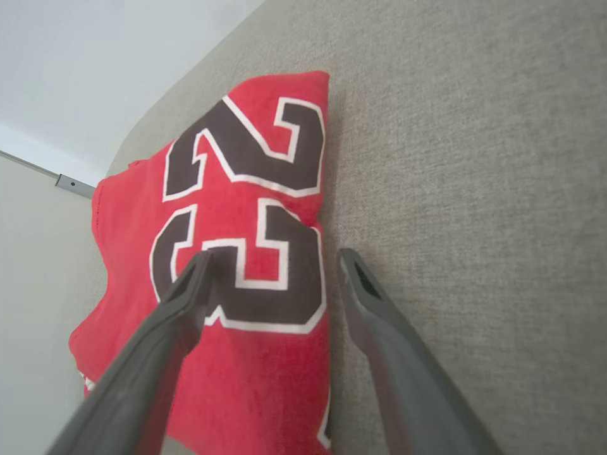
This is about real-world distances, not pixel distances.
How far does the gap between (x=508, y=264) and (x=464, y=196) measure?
0.99 inches

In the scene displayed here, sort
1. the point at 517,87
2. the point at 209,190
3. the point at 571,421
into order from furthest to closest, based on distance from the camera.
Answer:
the point at 209,190 → the point at 517,87 → the point at 571,421

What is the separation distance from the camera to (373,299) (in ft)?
0.282

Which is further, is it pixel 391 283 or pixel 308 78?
pixel 308 78

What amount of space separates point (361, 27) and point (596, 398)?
18.8 cm

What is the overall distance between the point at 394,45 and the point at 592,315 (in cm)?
13.4

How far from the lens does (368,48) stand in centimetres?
16.5

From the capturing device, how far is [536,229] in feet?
0.278

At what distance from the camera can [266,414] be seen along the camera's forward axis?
0.095 metres

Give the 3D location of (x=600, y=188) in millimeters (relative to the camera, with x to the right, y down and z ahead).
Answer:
(73, -10, 79)

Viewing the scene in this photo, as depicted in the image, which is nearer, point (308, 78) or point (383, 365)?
point (383, 365)

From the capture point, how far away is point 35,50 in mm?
575

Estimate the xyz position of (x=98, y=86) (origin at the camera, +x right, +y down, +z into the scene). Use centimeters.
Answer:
(-42.6, -29.2, 63.6)

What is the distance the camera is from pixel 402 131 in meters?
0.128

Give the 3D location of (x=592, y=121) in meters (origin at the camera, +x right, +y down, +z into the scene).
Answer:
(0.076, -0.028, 0.086)

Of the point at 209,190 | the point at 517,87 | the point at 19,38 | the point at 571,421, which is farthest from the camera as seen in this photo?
the point at 19,38

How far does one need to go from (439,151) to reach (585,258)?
2.14 inches

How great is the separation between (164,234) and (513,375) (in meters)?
0.138

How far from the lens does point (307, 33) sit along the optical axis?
0.718ft

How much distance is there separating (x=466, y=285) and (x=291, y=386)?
6.2 cm

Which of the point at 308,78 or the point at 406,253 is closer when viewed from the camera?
the point at 406,253

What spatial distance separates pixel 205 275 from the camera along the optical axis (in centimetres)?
9.6

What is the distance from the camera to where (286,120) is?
13.4 cm
